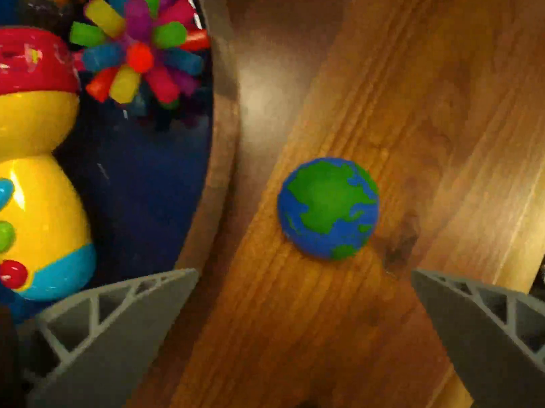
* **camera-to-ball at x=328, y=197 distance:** 17.8cm.
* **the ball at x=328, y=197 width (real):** 5.9cm.
